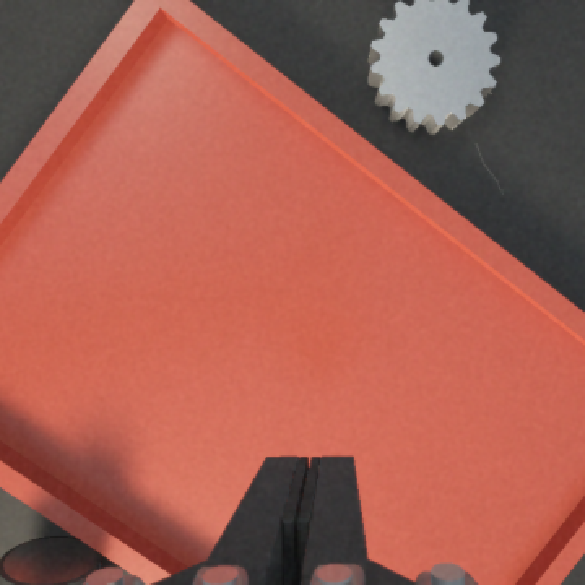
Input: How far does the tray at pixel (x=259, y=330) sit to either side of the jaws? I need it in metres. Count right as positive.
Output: -0.025
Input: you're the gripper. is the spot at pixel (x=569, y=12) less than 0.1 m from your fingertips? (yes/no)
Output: no
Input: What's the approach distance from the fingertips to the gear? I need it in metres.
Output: 0.070
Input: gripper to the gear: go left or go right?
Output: right
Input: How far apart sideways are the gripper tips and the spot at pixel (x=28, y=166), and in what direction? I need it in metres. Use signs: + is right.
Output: -0.101
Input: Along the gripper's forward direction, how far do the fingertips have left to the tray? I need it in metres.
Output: 0.084
